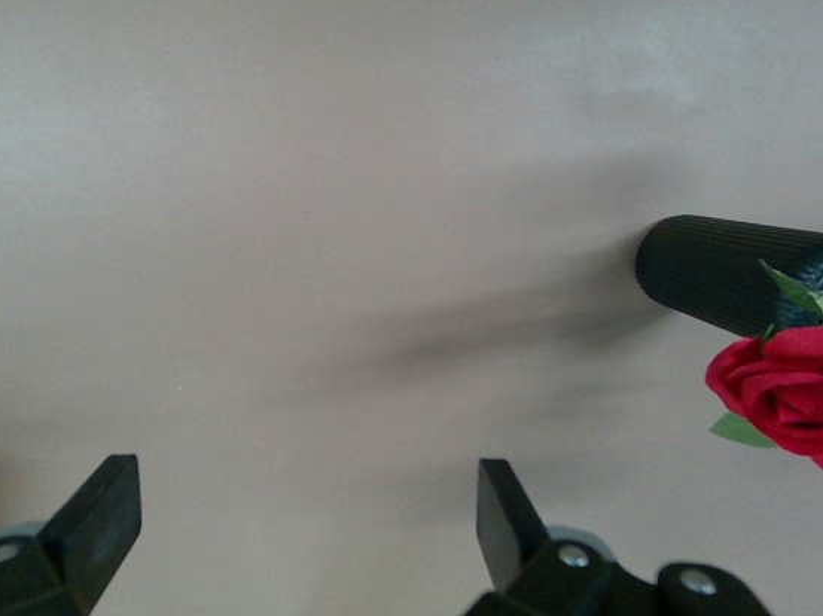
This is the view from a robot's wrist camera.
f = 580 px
(1) Looking at this frame, should the TCP go left to align with the red rose at [770, 381]? True or false?
Solution: False
(2) how far do the fingers have to go forward to get to the red rose at [770, 381]
Answer in cm. Roughly is fine.
Solution: 8 cm
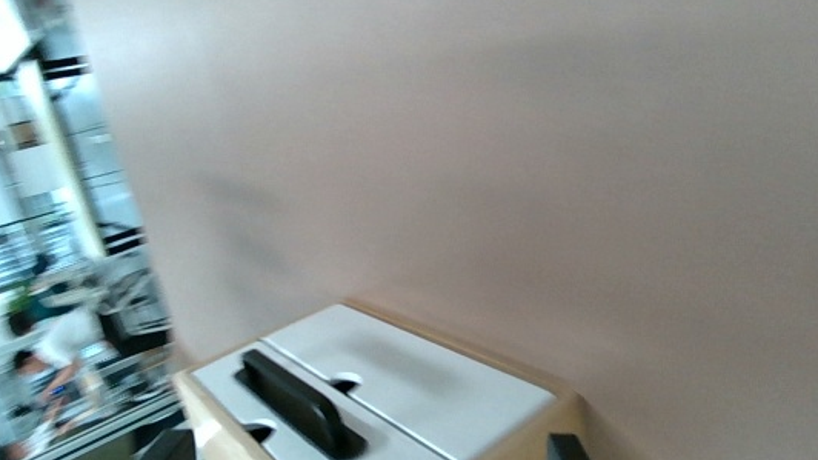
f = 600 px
(3) Looking at this frame, should the TCP go left to align with the handle at [305, 406]? True or false?
Solution: True
(4) how far do the fingers have to go forward to get to the handle at [305, 406]
Answer in cm. Roughly is fine.
Solution: 27 cm
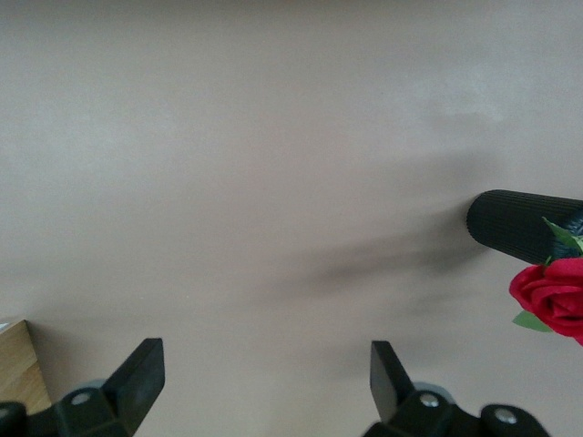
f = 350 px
(5) Looking at this frame, should the TCP go left to align with the red rose at [549, 291]? True or false?
Solution: False
(6) how far do the fingers have to go forward to get to the red rose at [549, 291]
Answer in cm. Roughly is fine.
Solution: 8 cm
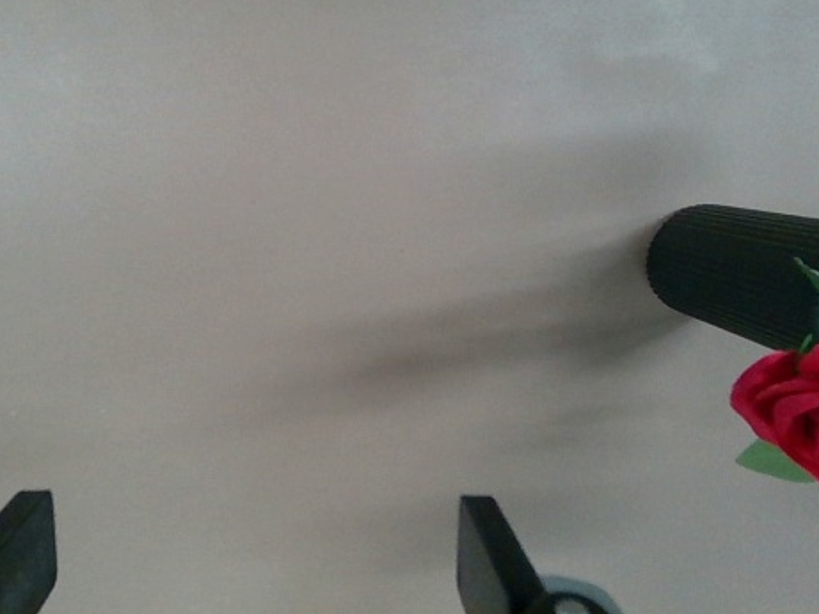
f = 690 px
(7) Looking at this frame, should the TCP go left to align with the red rose at [807, 403]? True or false?
Solution: False
(8) how far do the fingers have to go forward to get to the red rose at [807, 403]
Answer in cm. Roughly is fine.
Solution: 8 cm
